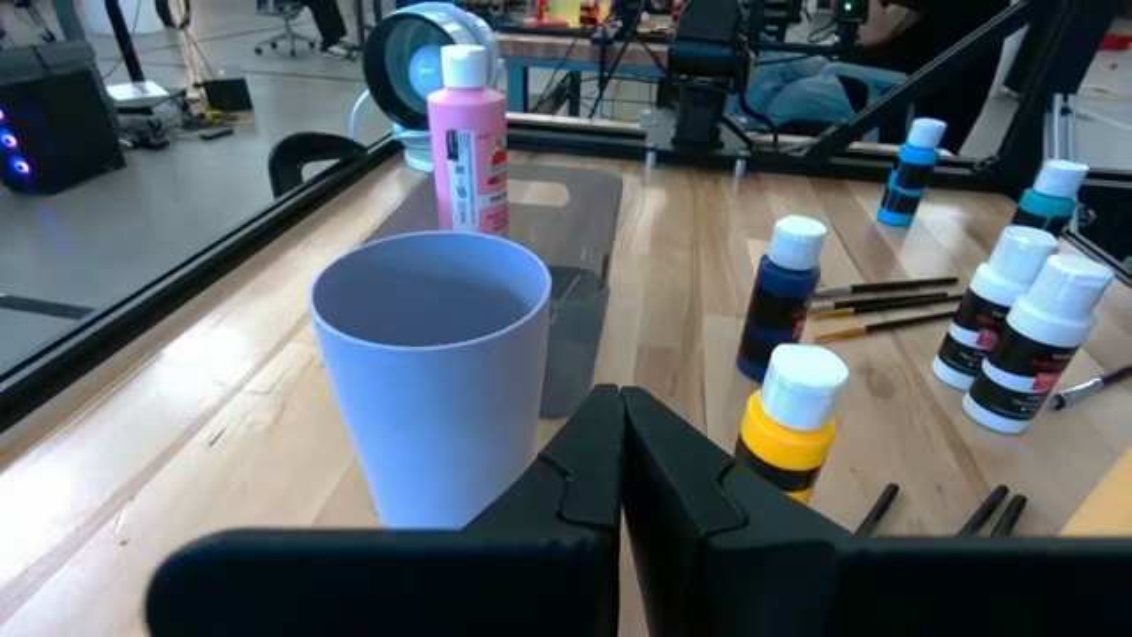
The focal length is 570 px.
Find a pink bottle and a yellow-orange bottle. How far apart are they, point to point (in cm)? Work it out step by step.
Pink bottle: pixel (466, 105), depth ≈ 34.9 cm
Yellow-orange bottle: pixel (787, 432), depth ≈ 20.9 cm
Gap across the image ≈ 22.5 cm
Depth gap = 34.9 − 20.9 = 14.0 cm
Distance = √(gap across the image² + depth gap²) = √(22.5² + 14.0²) = 26.5 cm
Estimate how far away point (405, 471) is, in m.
0.185
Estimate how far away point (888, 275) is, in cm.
48.6
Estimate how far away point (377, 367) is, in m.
0.161
